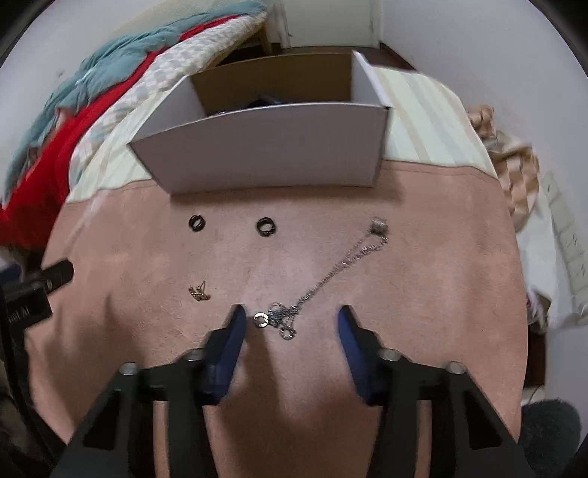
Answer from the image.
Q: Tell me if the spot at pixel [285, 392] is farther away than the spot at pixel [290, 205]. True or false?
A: False.
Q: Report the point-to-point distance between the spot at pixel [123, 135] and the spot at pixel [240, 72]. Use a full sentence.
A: The real-world distance between the spot at pixel [123, 135] and the spot at pixel [240, 72] is approximately 25.3 cm.
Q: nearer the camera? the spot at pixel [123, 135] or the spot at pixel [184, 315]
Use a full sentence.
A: For the spot at pixel [123, 135] versus the spot at pixel [184, 315], closer to the camera is the spot at pixel [184, 315].
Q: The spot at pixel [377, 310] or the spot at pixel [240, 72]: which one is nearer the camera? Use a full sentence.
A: Between the spot at pixel [377, 310] and the spot at pixel [240, 72], the one more in the foreground is the spot at pixel [377, 310].
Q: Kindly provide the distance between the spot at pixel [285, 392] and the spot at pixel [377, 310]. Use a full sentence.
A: The straight-line distance between the spot at pixel [285, 392] and the spot at pixel [377, 310] is 7.1 cm.
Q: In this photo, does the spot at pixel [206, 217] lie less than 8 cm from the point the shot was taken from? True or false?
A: False.
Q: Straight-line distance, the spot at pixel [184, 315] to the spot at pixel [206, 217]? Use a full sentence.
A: The distance from the spot at pixel [184, 315] to the spot at pixel [206, 217] is 7.7 cm.
